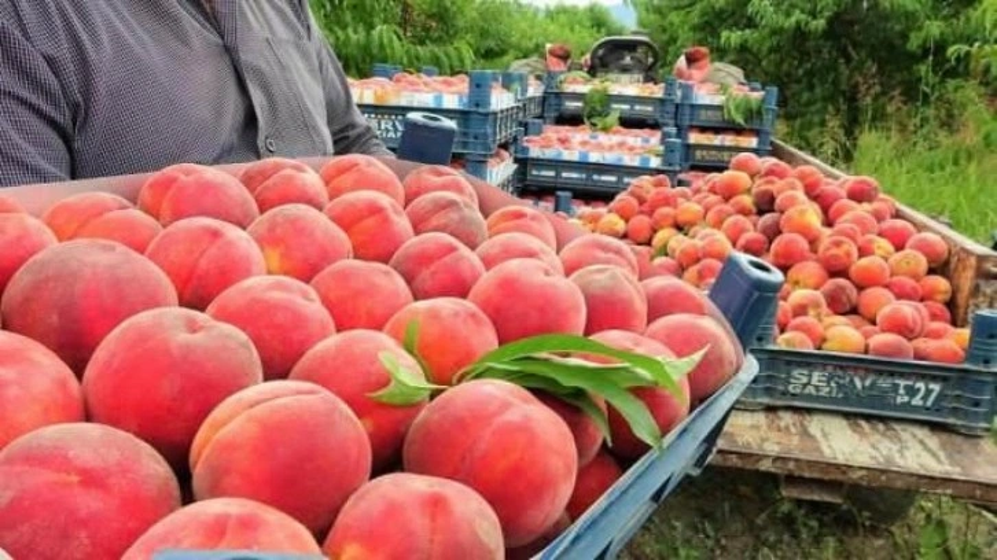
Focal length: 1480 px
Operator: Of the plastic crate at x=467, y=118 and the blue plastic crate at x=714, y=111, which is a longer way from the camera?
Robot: The blue plastic crate lies farther out.
